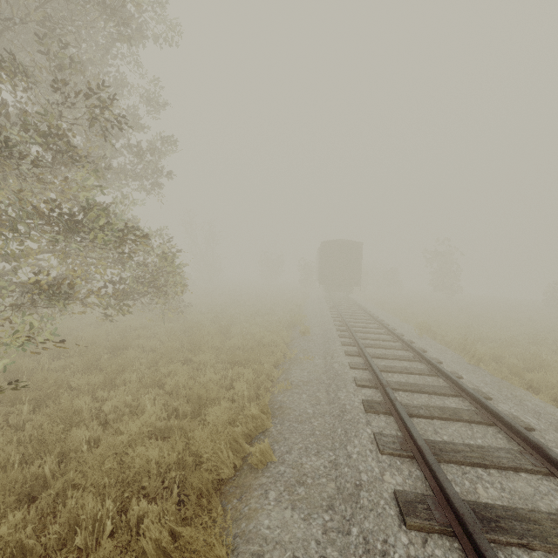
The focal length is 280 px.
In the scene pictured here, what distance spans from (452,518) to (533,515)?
33.3 inches

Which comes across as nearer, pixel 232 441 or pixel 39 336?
pixel 232 441

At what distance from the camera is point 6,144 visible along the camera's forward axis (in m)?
3.53

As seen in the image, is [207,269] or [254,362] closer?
[254,362]

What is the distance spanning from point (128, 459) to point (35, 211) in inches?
150

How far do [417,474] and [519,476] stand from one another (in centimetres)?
122

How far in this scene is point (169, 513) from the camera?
2.88 m

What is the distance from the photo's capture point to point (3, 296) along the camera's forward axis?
4949mm

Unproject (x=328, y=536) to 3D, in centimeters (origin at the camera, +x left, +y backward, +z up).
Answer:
(-45, -257, -238)

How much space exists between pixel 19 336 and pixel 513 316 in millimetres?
24554

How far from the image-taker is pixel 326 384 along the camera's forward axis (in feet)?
19.7

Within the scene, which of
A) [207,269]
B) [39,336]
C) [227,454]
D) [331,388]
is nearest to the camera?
[227,454]

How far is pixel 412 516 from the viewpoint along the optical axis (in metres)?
2.59

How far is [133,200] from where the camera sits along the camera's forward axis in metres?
7.66

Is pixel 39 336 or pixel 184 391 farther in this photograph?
pixel 184 391

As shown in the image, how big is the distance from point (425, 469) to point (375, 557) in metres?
1.26

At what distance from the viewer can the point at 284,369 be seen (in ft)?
23.7

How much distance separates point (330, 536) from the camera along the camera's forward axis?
258cm

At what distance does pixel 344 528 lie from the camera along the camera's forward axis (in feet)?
8.64

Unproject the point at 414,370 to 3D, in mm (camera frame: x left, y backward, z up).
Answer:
(-3216, -6617, -2161)

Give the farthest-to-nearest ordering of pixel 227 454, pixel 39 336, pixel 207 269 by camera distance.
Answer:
pixel 207 269, pixel 39 336, pixel 227 454

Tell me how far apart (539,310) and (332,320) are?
856 inches

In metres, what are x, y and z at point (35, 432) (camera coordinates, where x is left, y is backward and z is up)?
(3.71, -4.24, -2.33)
